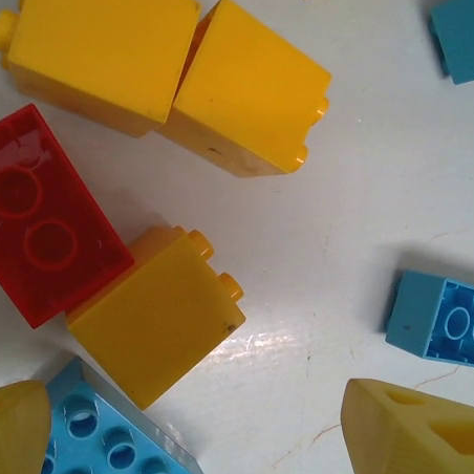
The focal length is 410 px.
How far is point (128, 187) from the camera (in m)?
0.133
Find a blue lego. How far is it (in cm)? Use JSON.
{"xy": [107, 453], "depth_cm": 11.7}
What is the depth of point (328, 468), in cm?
17.5
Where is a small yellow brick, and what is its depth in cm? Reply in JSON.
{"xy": [249, 102], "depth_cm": 10.9}
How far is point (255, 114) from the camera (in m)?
0.110
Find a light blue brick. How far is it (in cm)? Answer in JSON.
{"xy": [450, 321], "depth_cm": 16.4}
